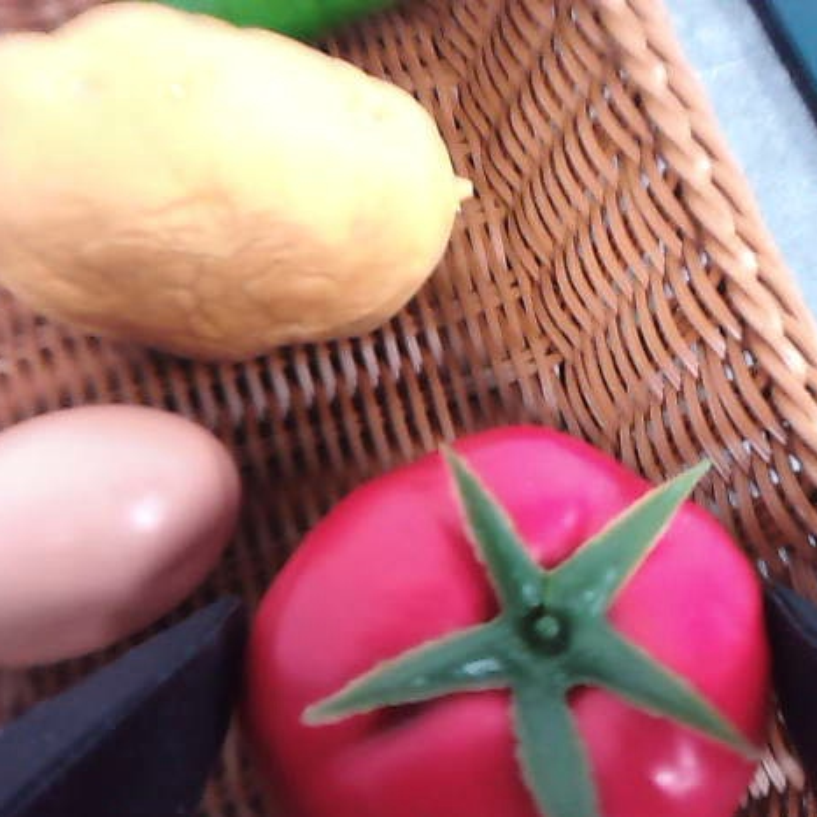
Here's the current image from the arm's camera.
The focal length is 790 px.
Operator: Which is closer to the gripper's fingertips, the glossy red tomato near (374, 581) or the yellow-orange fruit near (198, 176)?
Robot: the glossy red tomato
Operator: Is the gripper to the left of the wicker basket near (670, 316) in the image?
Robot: yes
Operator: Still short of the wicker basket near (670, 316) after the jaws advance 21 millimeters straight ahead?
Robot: yes
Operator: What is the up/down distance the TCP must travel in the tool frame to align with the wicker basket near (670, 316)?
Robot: up 35 millimeters
